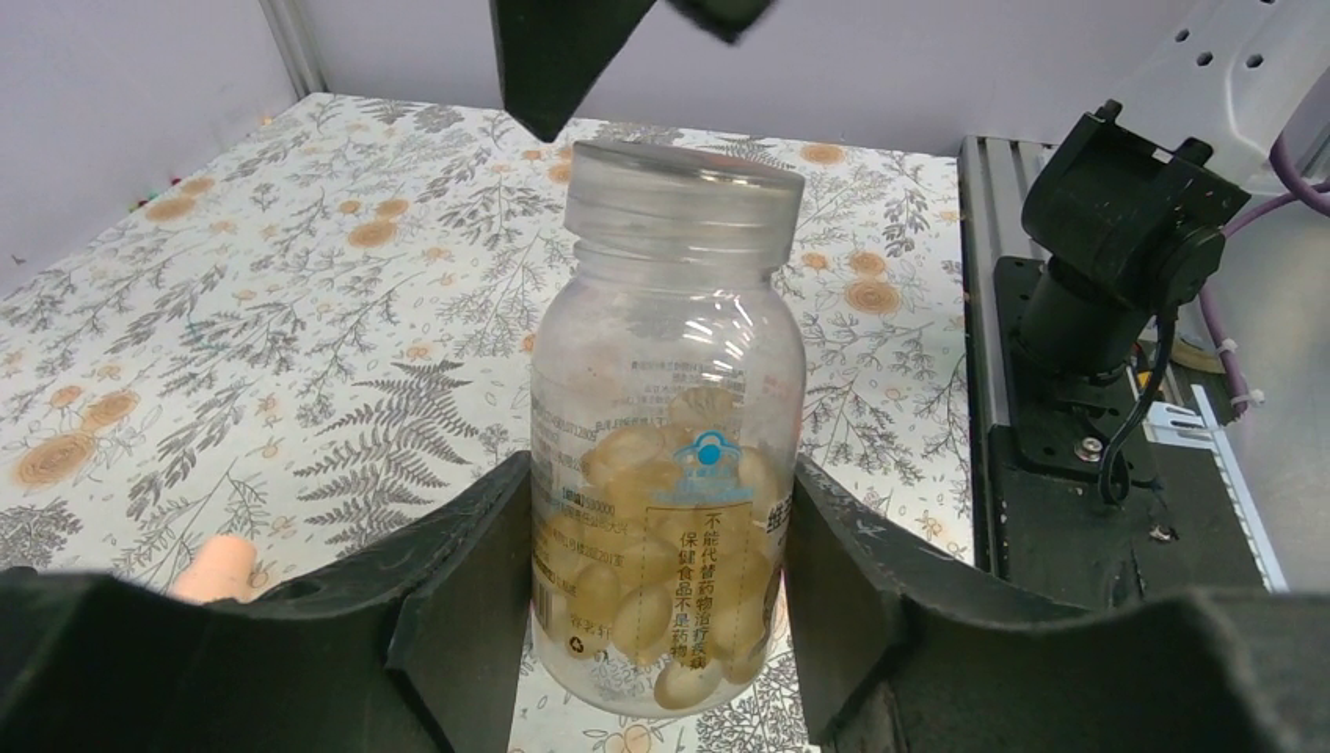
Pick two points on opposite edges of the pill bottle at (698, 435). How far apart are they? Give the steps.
Real size ≈ 4.6 cm
Edge pixels: (532, 420), (798, 444)
Size in the image = √((798 − 532)² + (444 − 420)²) = 267 px
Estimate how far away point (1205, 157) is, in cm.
30.1
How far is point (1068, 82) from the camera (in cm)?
60.7
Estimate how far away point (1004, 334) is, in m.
0.441
